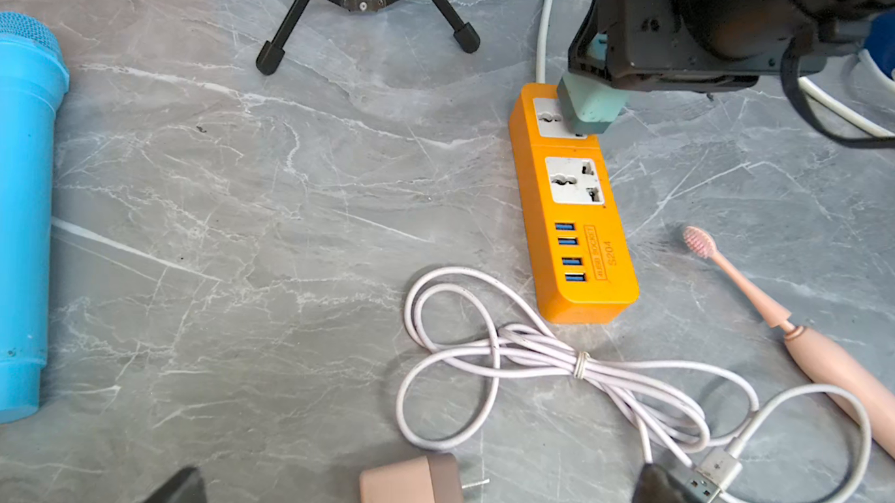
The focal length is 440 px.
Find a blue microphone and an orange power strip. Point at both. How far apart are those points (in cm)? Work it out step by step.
Blue microphone: pixel (12, 56), depth ≈ 25.8 cm
Orange power strip: pixel (578, 246), depth ≈ 26.0 cm
Offset across the image ≈ 34.9 cm
Depth offset = 26.0 - 25.8 = 0.2 cm
Distance = sqrt(offset across the image^2 + depth offset^2) = sqrt(34.9^2 + 0.2^2) = 34.9 cm
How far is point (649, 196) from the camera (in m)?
0.323
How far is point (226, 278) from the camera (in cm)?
25.8
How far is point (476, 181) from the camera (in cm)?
31.1
